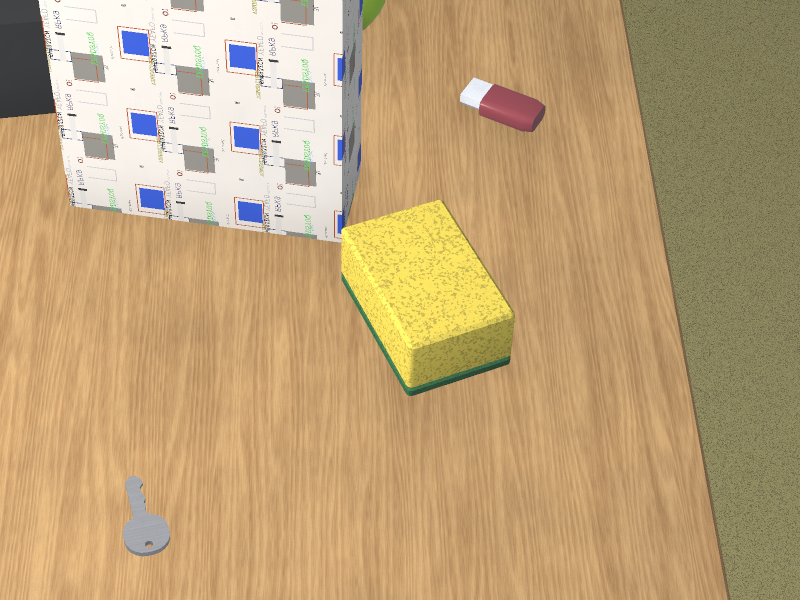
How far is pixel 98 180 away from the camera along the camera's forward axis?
40.62 inches

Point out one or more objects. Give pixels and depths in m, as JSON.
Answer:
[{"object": "key", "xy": [143, 524], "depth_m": 0.902}, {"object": "sponge", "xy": [426, 297], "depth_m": 0.956}]

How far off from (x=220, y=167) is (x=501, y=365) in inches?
7.45

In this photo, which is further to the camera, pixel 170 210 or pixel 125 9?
pixel 170 210

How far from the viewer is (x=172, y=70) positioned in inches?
37.84

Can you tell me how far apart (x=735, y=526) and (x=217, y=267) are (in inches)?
44.15

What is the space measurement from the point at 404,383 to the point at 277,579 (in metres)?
0.13

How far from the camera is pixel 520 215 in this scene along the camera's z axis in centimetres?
105.6

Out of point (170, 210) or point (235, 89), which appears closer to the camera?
point (235, 89)

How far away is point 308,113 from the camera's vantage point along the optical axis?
96.8cm

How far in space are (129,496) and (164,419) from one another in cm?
5.3

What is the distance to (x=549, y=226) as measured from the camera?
3.447ft

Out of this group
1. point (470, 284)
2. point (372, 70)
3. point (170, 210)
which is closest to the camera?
point (470, 284)

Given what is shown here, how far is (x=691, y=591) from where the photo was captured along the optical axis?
0.89m

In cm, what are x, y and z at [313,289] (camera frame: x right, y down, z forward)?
(-4.8, -0.6, 101.4)

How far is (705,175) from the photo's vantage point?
7.797ft

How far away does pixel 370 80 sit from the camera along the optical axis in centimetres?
113.1

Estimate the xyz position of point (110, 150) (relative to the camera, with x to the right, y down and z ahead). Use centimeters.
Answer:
(-16.0, -8.2, 101.3)
